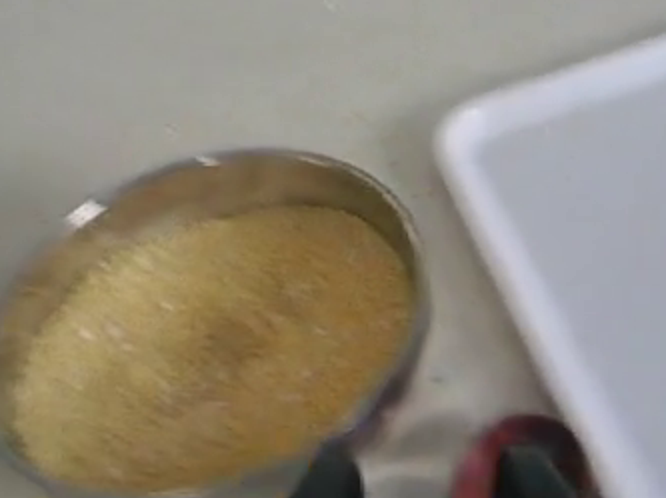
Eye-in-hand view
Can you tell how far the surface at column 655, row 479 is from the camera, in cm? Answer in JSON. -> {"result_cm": 30.7}
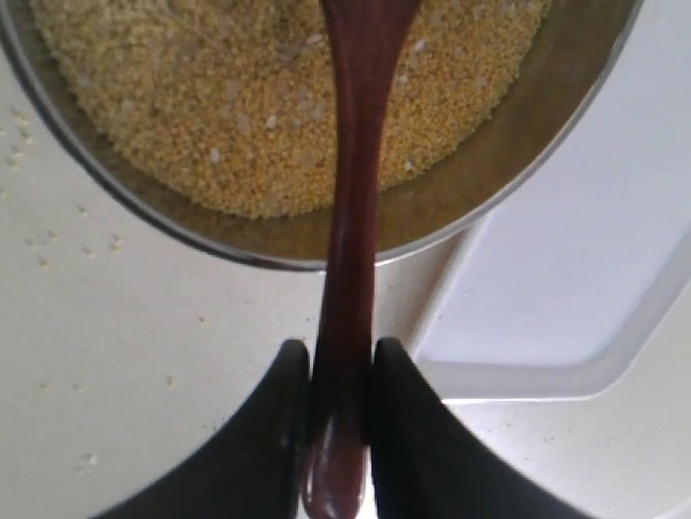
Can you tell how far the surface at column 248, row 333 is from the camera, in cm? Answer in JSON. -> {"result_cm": 21.8}
